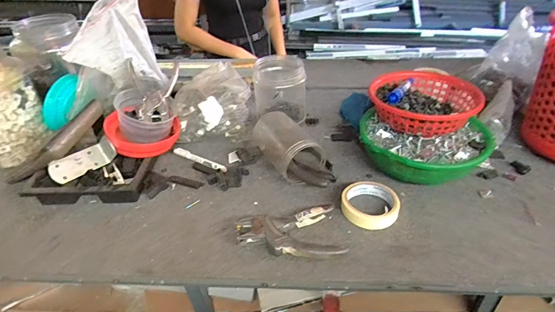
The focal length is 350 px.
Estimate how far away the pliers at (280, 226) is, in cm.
54.3
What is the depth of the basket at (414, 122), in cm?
66.8
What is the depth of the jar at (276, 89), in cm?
79.2
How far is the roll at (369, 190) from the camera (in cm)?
59.2
